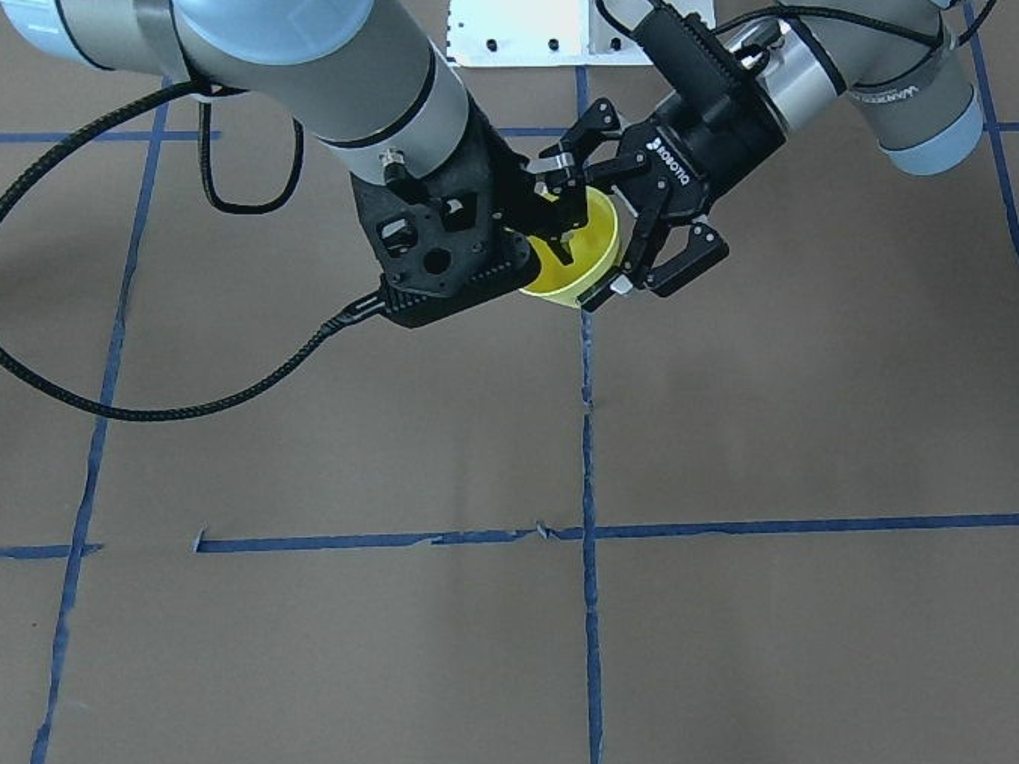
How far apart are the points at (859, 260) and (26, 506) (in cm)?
72.8
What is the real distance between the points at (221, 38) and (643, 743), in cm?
55.4
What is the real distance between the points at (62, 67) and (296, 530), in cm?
54.4
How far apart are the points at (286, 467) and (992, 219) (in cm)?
66.7
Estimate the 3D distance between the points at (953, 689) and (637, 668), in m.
0.242
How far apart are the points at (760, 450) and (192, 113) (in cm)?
62.1
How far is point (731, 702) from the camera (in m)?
0.786
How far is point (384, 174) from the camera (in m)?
0.530
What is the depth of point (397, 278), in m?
0.534
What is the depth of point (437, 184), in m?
0.538
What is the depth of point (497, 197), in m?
0.588
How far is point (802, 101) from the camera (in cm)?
67.3
